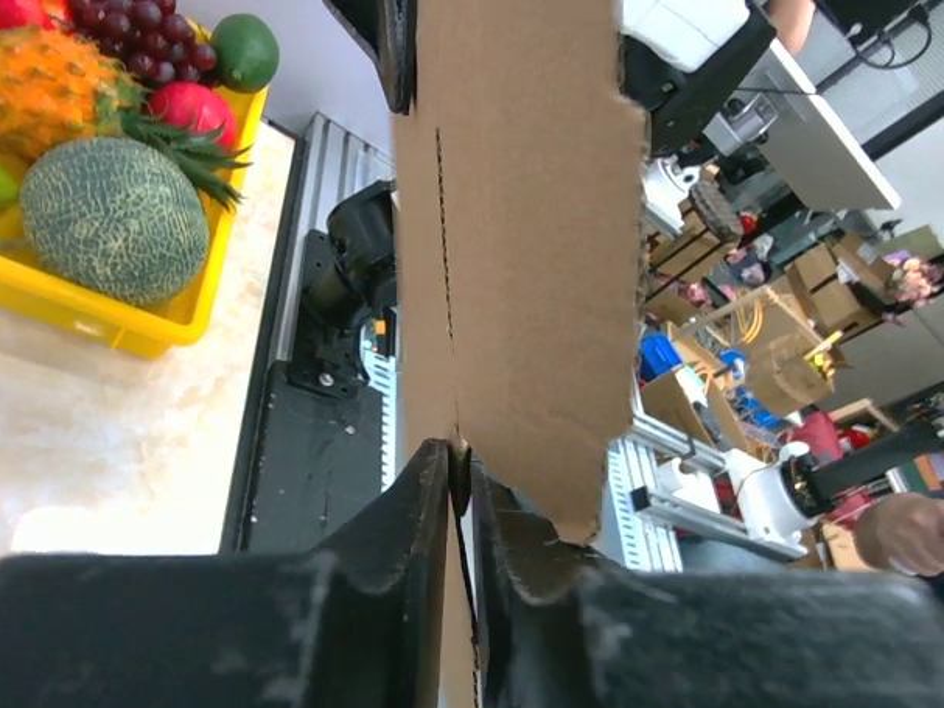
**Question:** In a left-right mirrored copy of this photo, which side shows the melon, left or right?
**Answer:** right

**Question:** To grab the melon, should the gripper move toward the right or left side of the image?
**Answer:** left

